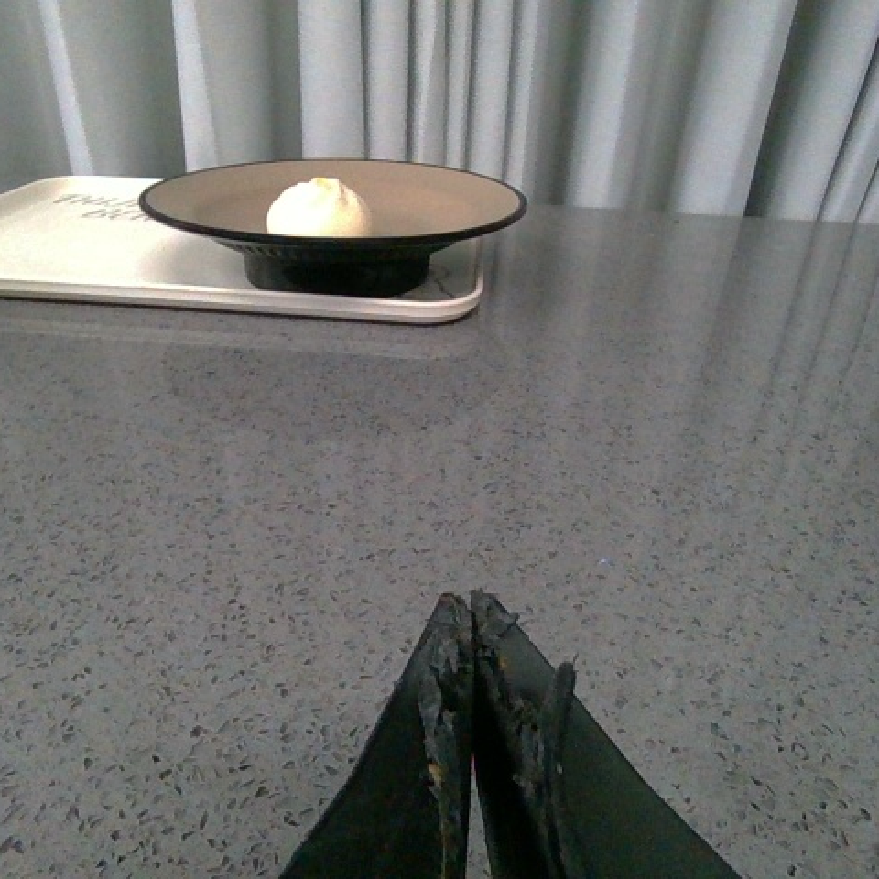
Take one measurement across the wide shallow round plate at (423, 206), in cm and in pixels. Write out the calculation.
True span ≈ 16.4 cm
Opposite edges: (176, 227), (502, 227)
Apparent span = 502 − 176 = 326 px
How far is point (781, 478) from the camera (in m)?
0.269
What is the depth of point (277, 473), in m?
0.265
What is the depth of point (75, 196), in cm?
65.3
